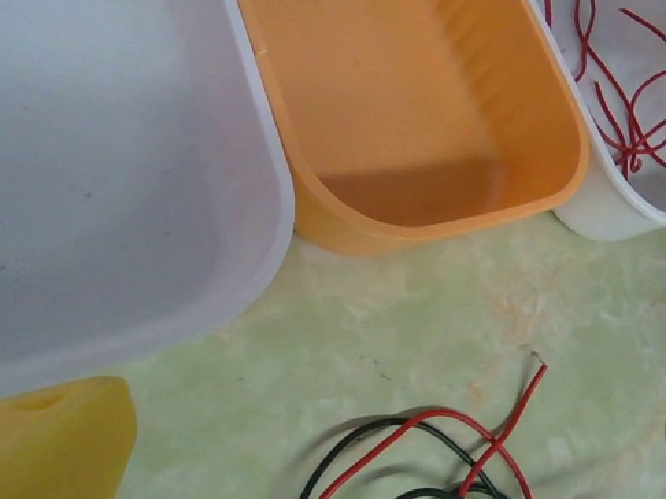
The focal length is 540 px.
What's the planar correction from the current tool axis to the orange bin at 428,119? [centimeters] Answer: 1.5 centimeters to the right, 4.0 centimeters down.
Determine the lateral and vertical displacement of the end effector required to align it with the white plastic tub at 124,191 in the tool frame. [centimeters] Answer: 12.1 centimeters to the left, 3.6 centimeters down.
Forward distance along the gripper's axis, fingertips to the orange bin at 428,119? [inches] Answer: 9.3 inches.
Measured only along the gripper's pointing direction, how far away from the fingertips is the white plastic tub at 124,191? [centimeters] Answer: 13.6 centimeters.
